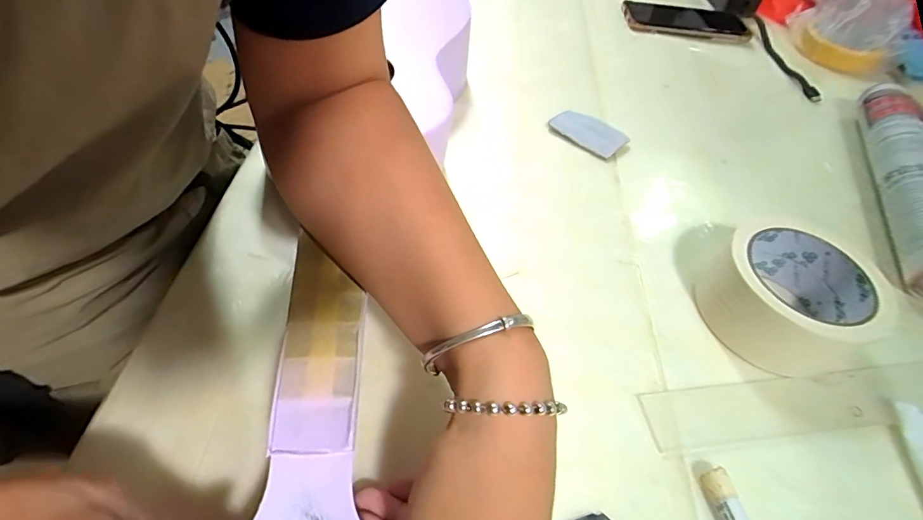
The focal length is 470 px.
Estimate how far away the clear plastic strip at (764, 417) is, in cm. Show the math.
Endpoints: (646, 423), (881, 396)
Actual size ≈ 14.5 cm
Size in the image = sqrt((881 - 646)^2 + (423 - 396)^2) = 237 px
Depth = focal length * actual size / size in the image = 470 * 14.5 / 237 = 28.8 cm
